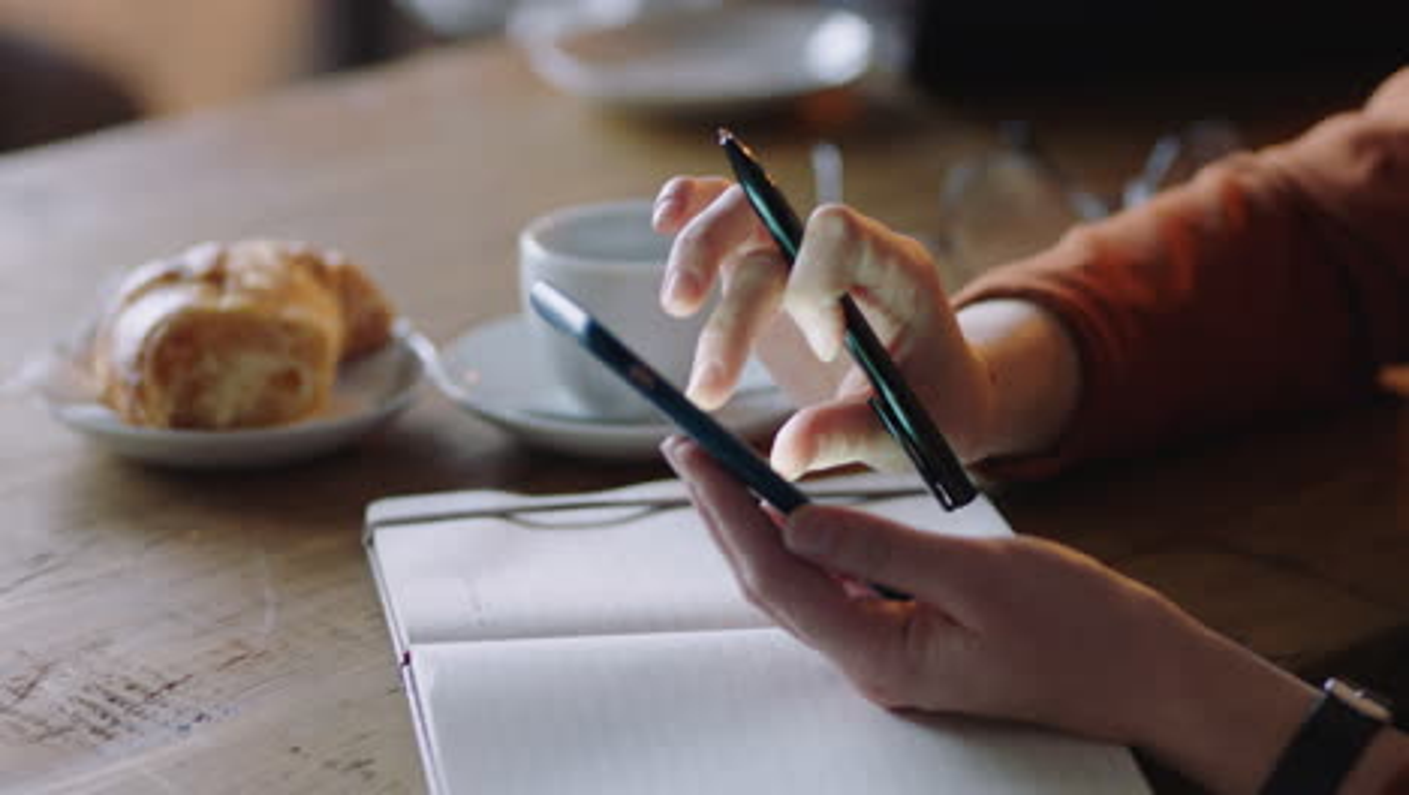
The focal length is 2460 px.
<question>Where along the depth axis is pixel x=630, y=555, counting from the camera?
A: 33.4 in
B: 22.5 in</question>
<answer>A</answer>
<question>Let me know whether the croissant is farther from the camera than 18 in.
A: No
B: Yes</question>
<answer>B</answer>
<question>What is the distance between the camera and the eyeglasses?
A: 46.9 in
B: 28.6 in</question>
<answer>A</answer>
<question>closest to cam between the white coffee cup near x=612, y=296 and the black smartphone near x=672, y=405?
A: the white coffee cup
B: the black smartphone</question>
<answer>B</answer>
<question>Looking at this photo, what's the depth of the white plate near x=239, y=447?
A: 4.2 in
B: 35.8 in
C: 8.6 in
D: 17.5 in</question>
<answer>B</answer>
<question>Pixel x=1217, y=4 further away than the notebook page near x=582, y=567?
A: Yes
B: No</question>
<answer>A</answer>
